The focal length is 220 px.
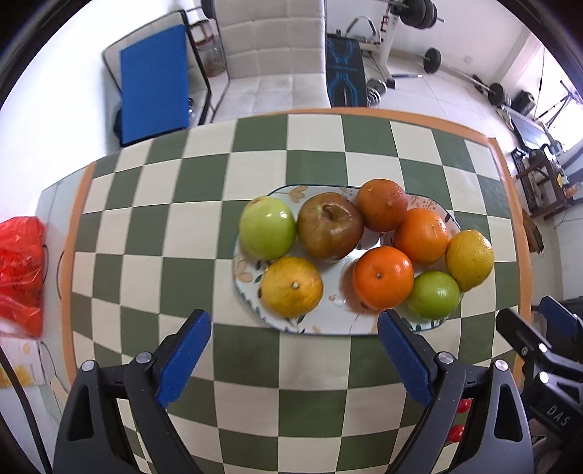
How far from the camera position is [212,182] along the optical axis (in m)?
0.278

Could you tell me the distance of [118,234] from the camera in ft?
0.887

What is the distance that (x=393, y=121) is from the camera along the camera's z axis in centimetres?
29.0

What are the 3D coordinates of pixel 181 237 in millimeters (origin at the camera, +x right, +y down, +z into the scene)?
(-144, -13, 263)

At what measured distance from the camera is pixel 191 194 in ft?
0.905

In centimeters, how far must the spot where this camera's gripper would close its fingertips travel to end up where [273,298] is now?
6.1

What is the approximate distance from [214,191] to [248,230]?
0.377ft

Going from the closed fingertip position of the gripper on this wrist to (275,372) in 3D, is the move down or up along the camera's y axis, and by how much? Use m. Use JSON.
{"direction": "down", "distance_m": 0.107}

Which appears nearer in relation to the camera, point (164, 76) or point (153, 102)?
point (164, 76)

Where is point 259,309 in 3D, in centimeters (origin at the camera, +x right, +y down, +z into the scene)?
(-3.4, 6.2, 21.5)

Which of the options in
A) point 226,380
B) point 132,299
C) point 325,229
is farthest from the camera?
point 132,299

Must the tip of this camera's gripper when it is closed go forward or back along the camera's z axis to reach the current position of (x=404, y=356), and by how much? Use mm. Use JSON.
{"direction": "back", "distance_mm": 50}

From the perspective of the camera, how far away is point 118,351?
232 millimetres

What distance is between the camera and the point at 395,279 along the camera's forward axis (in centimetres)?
18.5

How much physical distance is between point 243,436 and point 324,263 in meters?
0.248

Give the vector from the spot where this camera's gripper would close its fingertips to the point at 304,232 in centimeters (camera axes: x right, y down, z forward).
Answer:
(1.1, -4.9, 6.9)

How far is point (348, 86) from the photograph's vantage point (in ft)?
3.396

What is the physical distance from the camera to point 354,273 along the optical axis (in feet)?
0.688

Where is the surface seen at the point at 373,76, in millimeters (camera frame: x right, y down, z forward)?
(620, -1327, 1270)

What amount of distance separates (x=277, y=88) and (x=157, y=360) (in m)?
0.903

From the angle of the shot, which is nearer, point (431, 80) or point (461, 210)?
point (461, 210)

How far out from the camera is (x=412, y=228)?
0.202 meters

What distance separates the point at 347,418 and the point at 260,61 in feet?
3.472

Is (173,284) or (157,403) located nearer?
(157,403)

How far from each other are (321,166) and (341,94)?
1109 millimetres

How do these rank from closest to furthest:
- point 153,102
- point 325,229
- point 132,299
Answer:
point 325,229
point 132,299
point 153,102

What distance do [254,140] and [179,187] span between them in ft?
0.413
